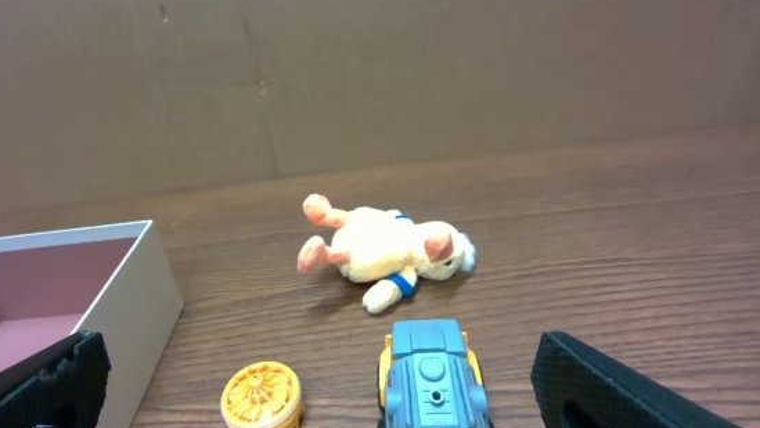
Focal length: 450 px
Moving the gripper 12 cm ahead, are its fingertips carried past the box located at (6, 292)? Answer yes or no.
no
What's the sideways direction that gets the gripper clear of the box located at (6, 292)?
right
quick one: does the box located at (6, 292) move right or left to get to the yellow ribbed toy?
right
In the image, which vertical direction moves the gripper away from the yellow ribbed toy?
up
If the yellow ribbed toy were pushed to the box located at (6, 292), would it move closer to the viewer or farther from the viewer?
farther
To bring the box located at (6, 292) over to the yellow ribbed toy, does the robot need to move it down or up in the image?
down
